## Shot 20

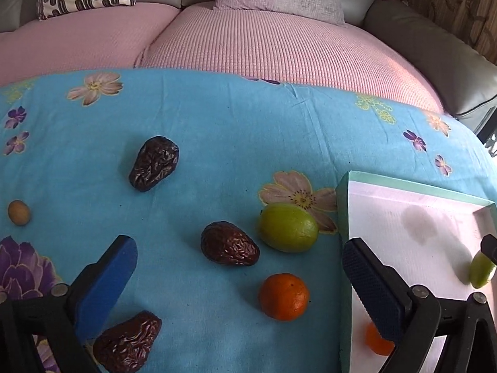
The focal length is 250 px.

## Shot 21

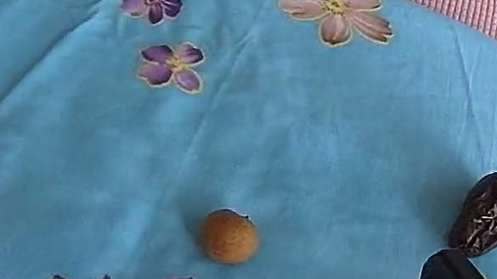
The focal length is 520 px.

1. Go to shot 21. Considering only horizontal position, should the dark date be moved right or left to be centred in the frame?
left
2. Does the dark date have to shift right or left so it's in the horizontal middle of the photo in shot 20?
right
